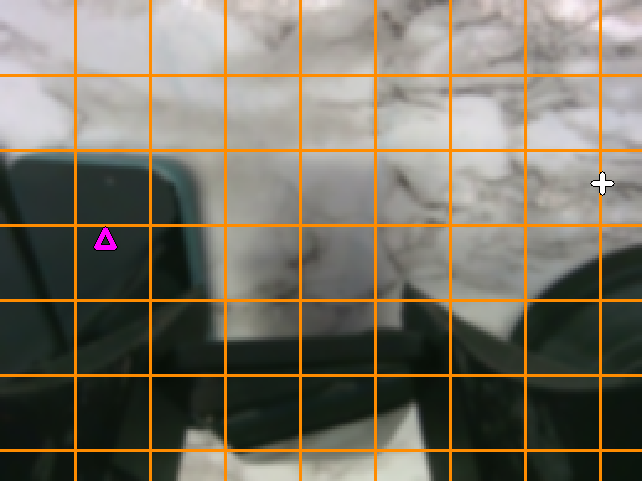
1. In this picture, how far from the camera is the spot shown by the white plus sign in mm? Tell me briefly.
Looks like 140 millimetres.
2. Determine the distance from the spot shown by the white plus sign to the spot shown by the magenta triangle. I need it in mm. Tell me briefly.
Around 187 millimetres.
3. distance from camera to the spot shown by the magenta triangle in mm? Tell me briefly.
Looks like 162 millimetres.
